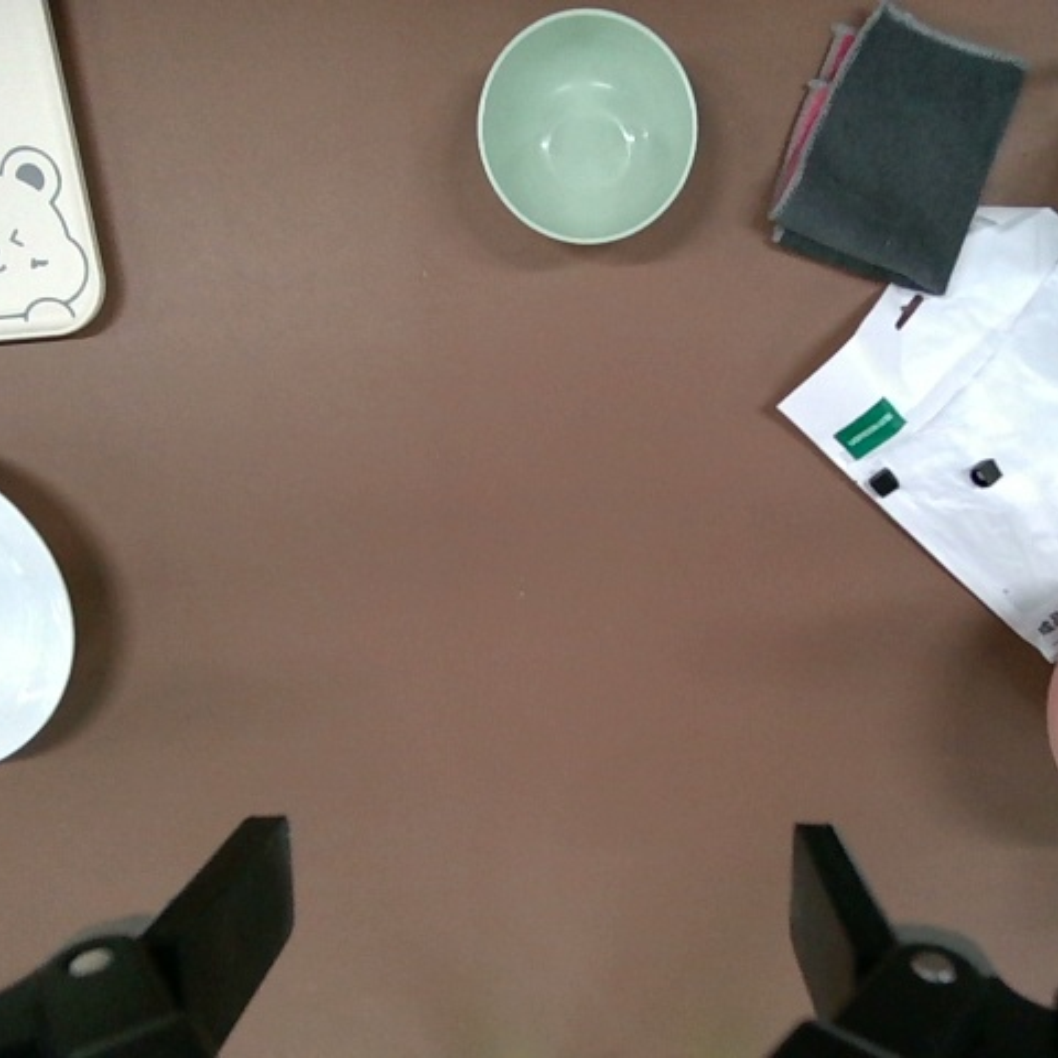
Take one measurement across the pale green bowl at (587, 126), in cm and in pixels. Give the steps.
Actual size: about 12.0 cm
Edges: (479, 126), (695, 126)
Apparent size = 695 - 479 = 216 px
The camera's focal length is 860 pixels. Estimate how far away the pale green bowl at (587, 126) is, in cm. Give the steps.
Distance from the camera = focal length * actual size / apparent size = 860 * 12.0 / 216 = 47.8 cm
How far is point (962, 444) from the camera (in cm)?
55.3
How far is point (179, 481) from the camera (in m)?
0.558
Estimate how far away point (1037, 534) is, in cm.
56.7
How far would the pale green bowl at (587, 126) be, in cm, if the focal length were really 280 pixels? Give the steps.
Distance from the camera = focal length * actual size / apparent size = 280 * 12.0 / 216 = 15.6 cm
